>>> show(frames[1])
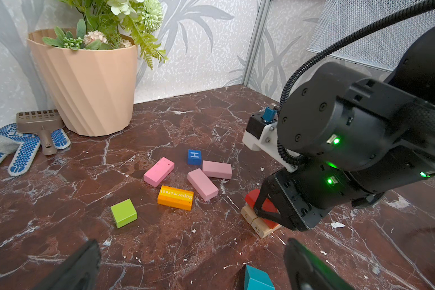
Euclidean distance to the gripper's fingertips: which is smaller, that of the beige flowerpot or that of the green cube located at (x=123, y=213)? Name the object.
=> The green cube.
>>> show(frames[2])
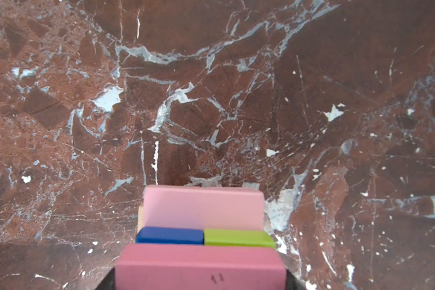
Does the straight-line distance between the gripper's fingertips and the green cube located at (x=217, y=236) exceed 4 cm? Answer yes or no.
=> No.
